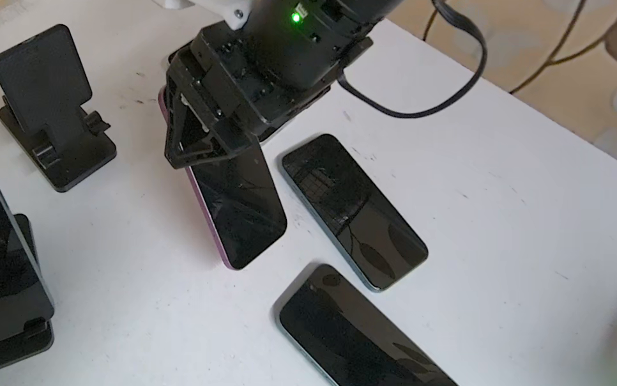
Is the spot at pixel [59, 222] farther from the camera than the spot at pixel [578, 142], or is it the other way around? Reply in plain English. the spot at pixel [578, 142]
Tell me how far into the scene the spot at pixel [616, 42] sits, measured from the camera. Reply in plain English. The depth is 0.574 meters.
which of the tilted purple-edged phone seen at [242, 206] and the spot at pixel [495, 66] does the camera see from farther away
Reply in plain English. The spot at pixel [495, 66], by depth.
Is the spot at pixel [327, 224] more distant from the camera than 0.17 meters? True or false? True
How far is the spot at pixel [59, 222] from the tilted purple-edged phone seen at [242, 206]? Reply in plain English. Approximately 0.167 meters.
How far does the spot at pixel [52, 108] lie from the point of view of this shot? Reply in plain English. That's 0.320 meters.
